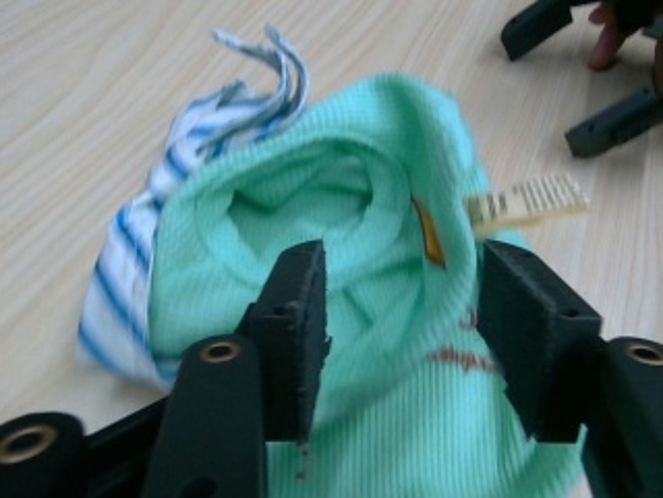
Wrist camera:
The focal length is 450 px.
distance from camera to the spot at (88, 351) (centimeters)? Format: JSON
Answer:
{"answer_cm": 13.9}
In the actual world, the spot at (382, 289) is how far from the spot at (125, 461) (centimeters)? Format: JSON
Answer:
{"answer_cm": 10.8}
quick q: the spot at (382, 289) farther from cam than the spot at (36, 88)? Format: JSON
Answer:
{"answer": false}
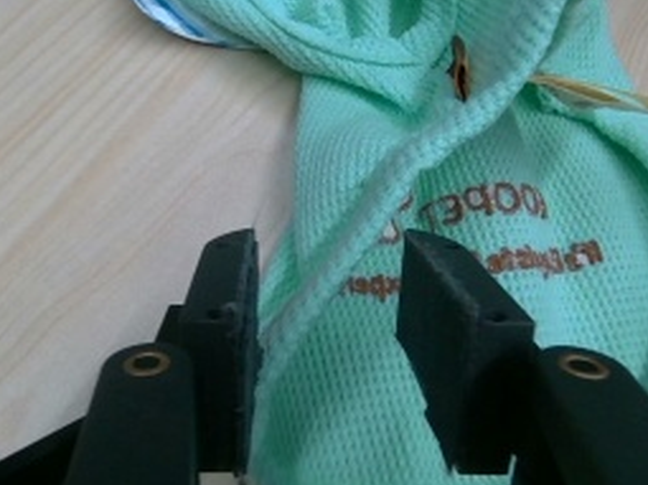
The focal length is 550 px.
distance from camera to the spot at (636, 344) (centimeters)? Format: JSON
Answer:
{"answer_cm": 14.2}
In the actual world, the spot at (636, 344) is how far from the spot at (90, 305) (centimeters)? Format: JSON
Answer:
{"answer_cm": 14.1}
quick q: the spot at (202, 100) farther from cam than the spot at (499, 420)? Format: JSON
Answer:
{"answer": true}
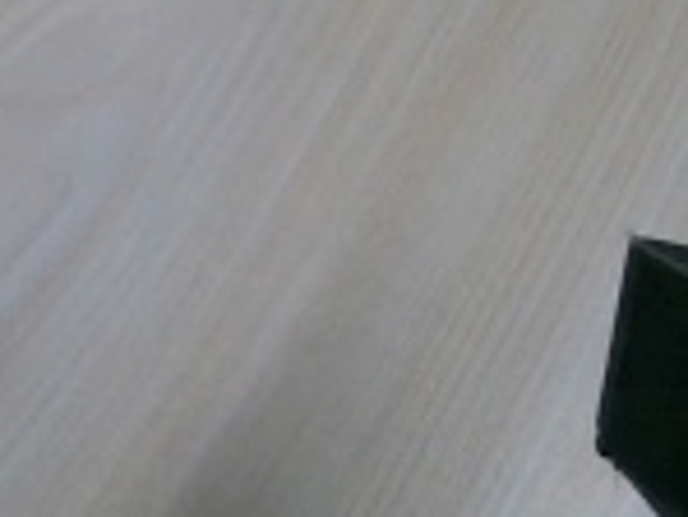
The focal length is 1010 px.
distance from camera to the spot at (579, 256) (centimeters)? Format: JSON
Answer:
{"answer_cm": 18.9}
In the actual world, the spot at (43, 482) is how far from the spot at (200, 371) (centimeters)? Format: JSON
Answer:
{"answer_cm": 3.1}
